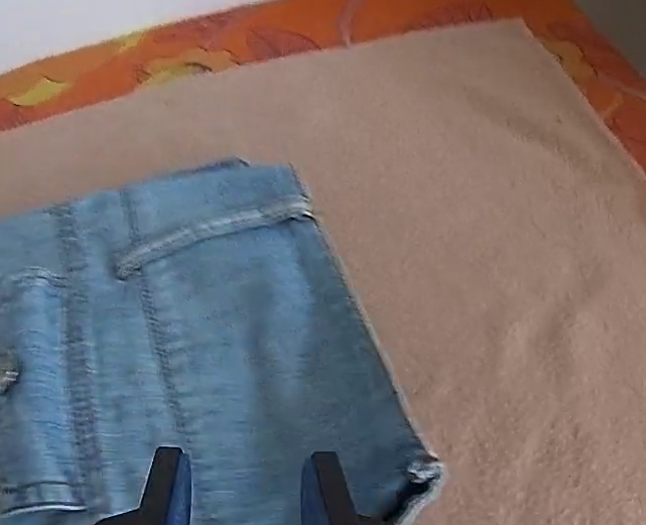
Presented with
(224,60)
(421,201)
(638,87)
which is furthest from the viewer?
(224,60)

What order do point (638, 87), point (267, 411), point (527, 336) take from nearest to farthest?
point (267, 411)
point (527, 336)
point (638, 87)

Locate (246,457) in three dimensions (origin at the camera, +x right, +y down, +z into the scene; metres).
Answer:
(-0.025, 0.067, 0.205)

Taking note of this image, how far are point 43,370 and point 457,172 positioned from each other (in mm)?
206

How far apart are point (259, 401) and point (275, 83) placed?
0.204 meters

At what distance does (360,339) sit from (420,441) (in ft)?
0.150

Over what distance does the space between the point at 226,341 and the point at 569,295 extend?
5.64 inches

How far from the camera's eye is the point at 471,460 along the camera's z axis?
210mm

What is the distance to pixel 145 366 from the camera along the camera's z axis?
229 mm

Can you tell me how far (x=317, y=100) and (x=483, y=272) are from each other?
0.141m

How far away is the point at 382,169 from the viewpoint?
0.299m

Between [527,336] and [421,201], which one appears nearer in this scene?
[527,336]

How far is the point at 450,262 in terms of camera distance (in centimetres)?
26.3

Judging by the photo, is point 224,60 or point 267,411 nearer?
point 267,411

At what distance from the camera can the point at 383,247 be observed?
27.1 centimetres

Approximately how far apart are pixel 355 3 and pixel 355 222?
20.5 cm

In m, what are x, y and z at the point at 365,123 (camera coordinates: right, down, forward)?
(0.023, -0.073, 0.321)

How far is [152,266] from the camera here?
0.839 feet

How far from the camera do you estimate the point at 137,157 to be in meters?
0.324

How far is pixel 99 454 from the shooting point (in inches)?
8.05

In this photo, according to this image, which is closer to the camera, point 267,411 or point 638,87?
point 267,411

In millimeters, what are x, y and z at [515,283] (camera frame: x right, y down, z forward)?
(81, 8, 253)

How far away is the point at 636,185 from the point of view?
0.281 meters
